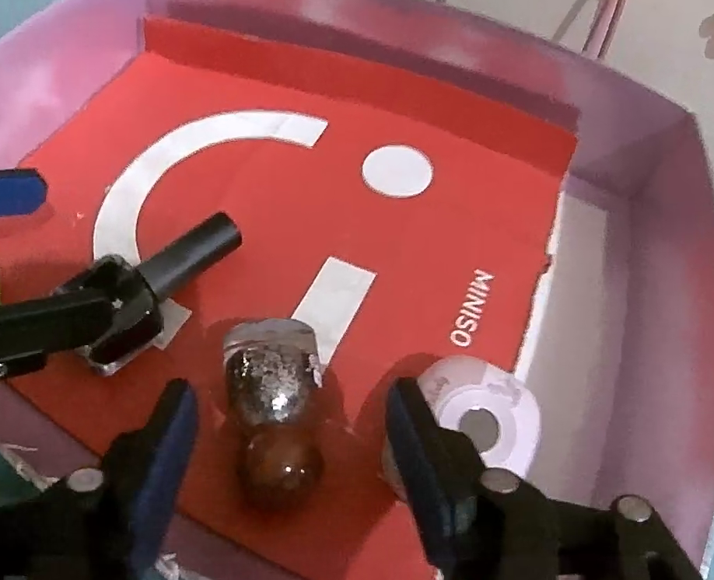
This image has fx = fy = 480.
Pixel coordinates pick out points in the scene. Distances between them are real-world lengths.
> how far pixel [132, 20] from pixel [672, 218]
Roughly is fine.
approx. 12 inches
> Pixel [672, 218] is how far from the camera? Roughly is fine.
approx. 7 inches
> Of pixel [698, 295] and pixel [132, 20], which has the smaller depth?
pixel [698, 295]
